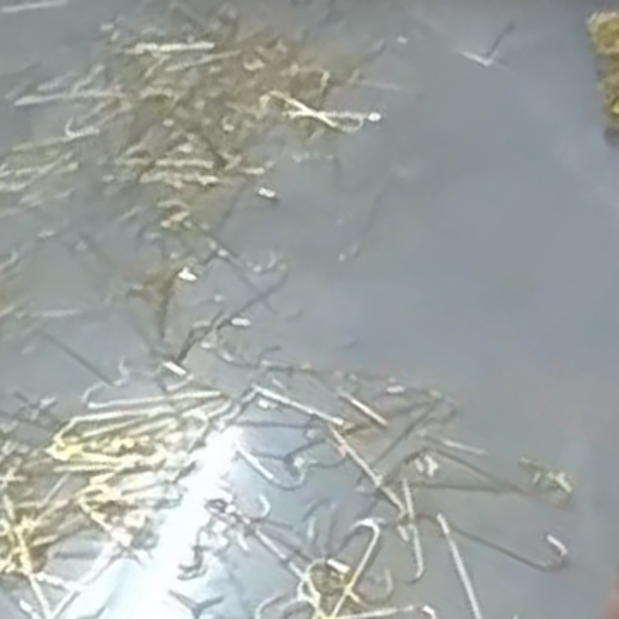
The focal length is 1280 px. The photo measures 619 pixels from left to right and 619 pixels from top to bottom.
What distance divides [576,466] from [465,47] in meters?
0.365

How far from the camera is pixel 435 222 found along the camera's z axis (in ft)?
2.104

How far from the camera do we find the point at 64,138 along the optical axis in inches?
28.60

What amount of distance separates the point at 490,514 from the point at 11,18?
0.522m

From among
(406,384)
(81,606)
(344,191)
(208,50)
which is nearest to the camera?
(81,606)

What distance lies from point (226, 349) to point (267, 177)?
5.69 inches

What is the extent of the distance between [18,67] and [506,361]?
15.93 inches

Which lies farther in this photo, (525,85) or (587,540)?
(525,85)

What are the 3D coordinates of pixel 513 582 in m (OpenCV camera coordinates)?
(0.074, 0.099, 0.462)

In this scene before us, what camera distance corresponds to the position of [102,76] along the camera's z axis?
2.562ft

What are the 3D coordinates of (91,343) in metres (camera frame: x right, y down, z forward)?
(-0.098, 0.015, 0.580)

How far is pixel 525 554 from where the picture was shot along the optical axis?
0.471 meters

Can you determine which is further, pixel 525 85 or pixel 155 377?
pixel 525 85

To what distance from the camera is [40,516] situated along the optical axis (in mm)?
496

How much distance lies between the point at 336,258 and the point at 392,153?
9.6 centimetres

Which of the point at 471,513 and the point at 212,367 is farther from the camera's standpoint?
the point at 212,367

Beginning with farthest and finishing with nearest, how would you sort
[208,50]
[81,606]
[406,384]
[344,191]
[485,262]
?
[208,50], [344,191], [485,262], [406,384], [81,606]

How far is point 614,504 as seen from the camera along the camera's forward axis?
48.3cm

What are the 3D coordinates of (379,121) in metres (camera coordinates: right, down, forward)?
(0.039, -0.105, 0.720)

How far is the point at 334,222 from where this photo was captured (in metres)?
0.654

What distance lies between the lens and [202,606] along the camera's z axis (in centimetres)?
46.0

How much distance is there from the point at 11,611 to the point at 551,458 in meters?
0.213

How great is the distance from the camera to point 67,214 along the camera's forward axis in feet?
2.149
